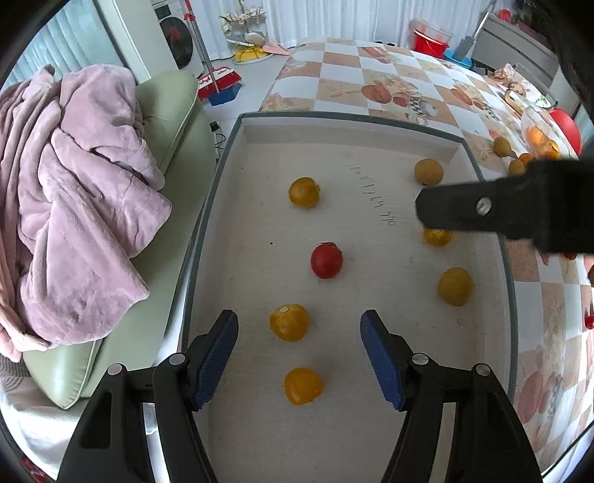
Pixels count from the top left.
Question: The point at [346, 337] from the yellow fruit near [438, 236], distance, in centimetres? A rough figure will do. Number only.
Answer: 9

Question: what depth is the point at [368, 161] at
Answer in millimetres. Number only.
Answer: 180

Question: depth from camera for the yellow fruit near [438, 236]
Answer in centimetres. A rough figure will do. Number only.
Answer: 14

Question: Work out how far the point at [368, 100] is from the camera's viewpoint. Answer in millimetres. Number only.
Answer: 229

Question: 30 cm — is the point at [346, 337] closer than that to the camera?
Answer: yep

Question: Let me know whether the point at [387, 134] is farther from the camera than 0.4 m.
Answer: nope

